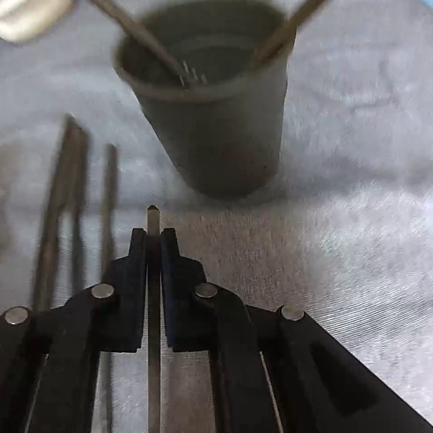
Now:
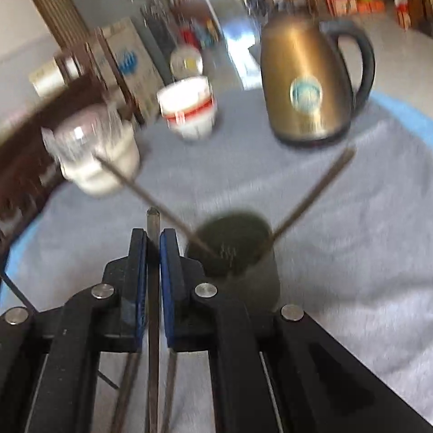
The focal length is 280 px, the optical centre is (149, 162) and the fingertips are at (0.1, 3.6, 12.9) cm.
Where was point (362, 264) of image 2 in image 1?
[394, 129]
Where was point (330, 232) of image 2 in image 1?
[342, 77]
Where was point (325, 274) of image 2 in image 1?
[344, 132]
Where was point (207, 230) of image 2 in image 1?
[160, 18]
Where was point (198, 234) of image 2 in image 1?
[145, 22]
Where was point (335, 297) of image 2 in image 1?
[364, 168]
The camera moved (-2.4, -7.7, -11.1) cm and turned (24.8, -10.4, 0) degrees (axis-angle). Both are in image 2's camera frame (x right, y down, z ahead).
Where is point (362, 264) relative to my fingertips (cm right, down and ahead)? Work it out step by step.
Same point in image 1: (394, 129)
Lens distortion: significant, but it mostly cancels in the depth
With the camera's turn undone = (394, 129) rotated by (-24.8, 10.4, 0) degrees = (519, 260)
Shift in x = 519 − 362 = 157 px
Pixels from centre = 519 − 149 = 370 px
Depth = (focal length × move right − pixels from centre × move ahead) / shift = (280 × (-2.4) − 370 × (-11.1)) / 157 = (-672 − (-4107)) / 157 = 3435 / 157 = 21.9 cm
Right of the camera ≈ 22.7 cm
Down from the camera ≈ 10.8 cm
From the fingertips = (right, down, depth) − fingertips = (22.7, 10.8, 21.9) − (0.1, 3.6, 12.9) = (22.6, 7.2, 9.0) cm
Is that point where the fingertips would close? no
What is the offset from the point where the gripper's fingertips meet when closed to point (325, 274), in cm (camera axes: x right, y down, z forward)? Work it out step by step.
Same point in image 1: (344, 132)
Lens distortion: too large to triangulate
Depth ≈ 24.0 cm
Right of the camera ≈ 18.8 cm
Down from the camera ≈ 11.9 cm
From the fingertips = (right, down, depth) − fingertips = (18.8, 11.9, 24.0) − (0.1, 3.6, 12.9) = (18.7, 8.3, 11.1) cm
Is that point where the fingertips would close? no
